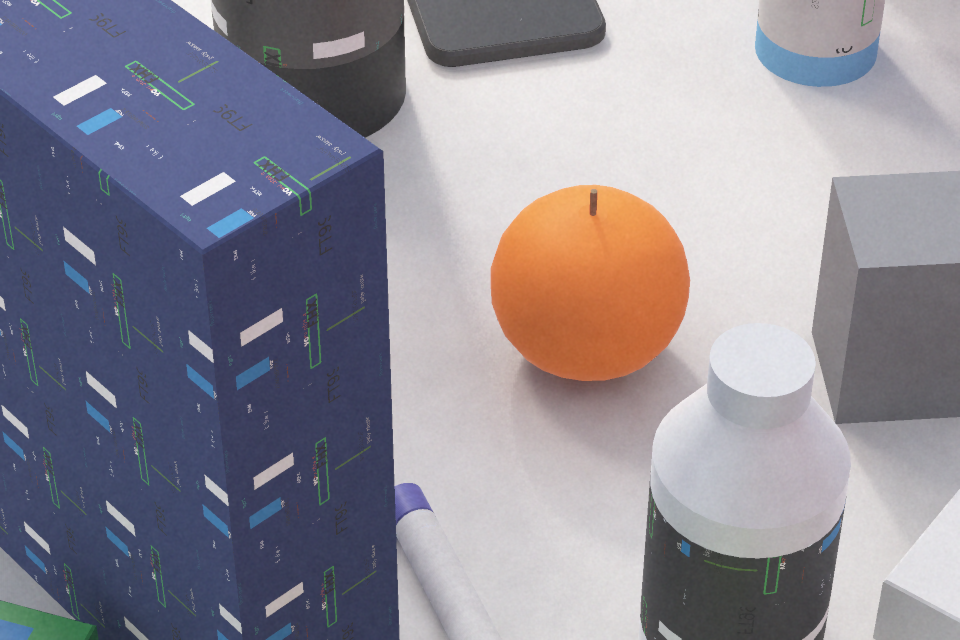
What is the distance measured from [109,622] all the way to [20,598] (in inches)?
1.83

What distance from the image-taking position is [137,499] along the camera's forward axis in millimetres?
687

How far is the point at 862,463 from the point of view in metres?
0.83

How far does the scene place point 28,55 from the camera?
63.3cm

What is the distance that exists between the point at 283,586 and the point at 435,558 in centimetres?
11.1

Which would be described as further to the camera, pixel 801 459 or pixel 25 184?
pixel 801 459

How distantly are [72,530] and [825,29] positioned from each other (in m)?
0.39

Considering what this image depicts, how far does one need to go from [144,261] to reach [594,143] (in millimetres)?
380

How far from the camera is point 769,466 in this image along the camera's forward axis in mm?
687

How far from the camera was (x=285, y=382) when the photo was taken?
2.062 ft

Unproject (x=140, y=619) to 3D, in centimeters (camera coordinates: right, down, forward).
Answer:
(-10.3, 9.1, 73.4)

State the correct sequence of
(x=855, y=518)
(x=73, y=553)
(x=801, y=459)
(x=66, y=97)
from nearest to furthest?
(x=66, y=97) < (x=801, y=459) < (x=73, y=553) < (x=855, y=518)

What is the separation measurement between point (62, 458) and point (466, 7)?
360 mm

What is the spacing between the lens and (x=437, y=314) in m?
0.89

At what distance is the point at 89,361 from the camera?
0.66 meters

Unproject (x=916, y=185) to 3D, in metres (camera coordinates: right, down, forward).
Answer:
(0.150, -0.046, 0.825)

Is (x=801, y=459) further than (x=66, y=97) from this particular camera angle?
Yes

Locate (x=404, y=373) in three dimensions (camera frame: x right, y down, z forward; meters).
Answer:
(-0.027, 0.019, 0.864)

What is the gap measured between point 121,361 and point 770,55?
42.0 centimetres

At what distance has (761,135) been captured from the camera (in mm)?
962

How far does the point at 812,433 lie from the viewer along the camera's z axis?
2.274 feet

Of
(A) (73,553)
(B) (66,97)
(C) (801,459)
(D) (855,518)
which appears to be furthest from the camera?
(D) (855,518)

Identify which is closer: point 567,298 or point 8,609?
point 8,609
